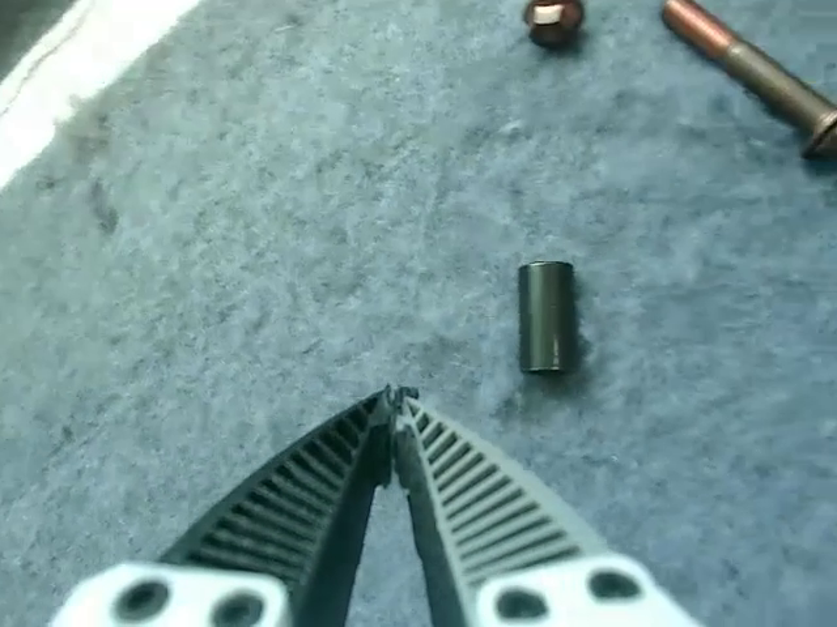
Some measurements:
Measure the loose sleeve for me, longest side. Give it in cm. No need to be exact. Answer in a sentence.
Answer:
The length of the loose sleeve is about 3 centimeters.
Confirm or deny: the loose sleeve is wider than 4.2 centimeters.
Answer:
No
